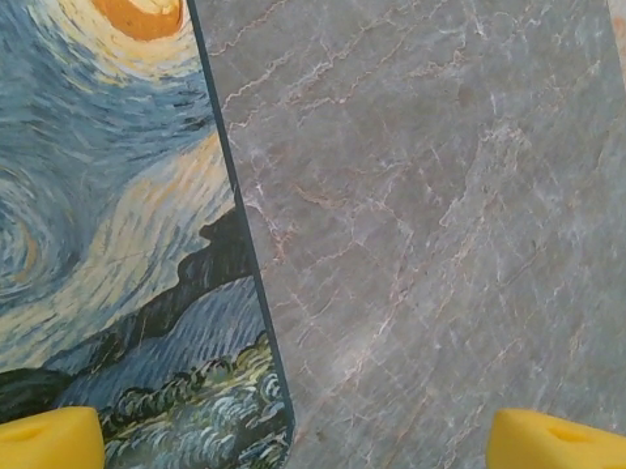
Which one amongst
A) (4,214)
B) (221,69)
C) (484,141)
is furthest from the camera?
(484,141)

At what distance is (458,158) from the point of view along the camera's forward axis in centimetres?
28.0

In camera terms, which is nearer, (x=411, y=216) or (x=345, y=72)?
(x=345, y=72)

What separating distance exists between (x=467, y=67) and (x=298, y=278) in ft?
0.53

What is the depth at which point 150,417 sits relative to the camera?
0.10 meters

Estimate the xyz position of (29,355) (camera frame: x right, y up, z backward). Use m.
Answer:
(-0.049, -0.021, -0.086)

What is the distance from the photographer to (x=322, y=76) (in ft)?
0.74

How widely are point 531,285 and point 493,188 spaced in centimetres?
6.8

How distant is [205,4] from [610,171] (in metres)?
0.33

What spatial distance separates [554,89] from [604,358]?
19.2 centimetres

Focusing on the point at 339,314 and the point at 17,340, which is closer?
the point at 17,340

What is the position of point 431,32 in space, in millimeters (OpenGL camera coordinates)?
(61, 105, -270)

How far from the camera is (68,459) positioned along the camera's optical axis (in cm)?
7.9

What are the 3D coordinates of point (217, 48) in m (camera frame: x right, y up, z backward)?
(-0.036, 0.070, -0.194)

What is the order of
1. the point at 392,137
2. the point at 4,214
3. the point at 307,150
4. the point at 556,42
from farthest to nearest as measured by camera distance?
the point at 556,42 > the point at 392,137 > the point at 307,150 > the point at 4,214

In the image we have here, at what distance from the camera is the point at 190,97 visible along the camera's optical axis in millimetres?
106

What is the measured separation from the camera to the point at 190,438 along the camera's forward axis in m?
0.10

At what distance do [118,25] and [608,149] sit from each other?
38.5cm

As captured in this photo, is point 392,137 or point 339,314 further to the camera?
point 392,137

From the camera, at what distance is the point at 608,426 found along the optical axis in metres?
0.37

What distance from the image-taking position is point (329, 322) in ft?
0.73

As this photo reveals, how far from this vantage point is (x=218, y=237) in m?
0.11

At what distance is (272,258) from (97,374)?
0.12 meters
